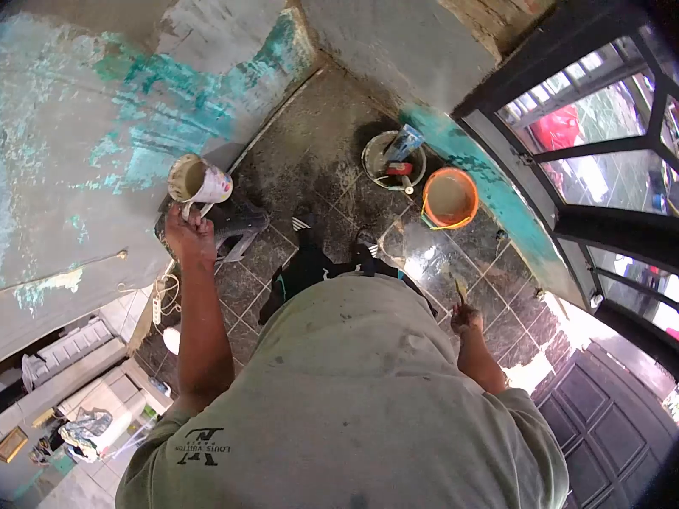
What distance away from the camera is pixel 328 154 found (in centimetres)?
133.7

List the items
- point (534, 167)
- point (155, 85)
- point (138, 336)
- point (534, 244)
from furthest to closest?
point (138, 336) > point (534, 244) > point (534, 167) > point (155, 85)

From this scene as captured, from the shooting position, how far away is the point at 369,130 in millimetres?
1282

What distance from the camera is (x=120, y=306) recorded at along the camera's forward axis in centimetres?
160.7

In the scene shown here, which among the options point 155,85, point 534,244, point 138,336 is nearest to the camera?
point 155,85

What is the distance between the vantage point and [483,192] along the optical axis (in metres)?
1.177

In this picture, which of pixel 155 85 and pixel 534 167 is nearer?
pixel 155 85

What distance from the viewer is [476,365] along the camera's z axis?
0.443m

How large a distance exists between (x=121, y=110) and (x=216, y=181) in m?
0.487

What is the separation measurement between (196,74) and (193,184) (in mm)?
547

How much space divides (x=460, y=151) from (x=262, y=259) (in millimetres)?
1218

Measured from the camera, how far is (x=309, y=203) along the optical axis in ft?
4.553

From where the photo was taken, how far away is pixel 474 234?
1362 millimetres

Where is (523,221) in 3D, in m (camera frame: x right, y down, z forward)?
(0.902, -0.162, 1.035)

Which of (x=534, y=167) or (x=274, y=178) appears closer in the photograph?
(x=534, y=167)

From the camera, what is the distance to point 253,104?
41.23 inches

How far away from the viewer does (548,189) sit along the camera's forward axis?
2.610 feet

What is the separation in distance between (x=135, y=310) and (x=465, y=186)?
242.8cm

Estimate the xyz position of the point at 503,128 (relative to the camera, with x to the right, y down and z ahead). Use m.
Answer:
(0.617, -0.460, 0.743)

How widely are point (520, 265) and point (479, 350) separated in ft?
4.084

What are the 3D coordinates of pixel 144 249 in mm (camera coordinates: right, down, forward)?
(-1064, -31, 1145)

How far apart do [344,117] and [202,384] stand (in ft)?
4.440
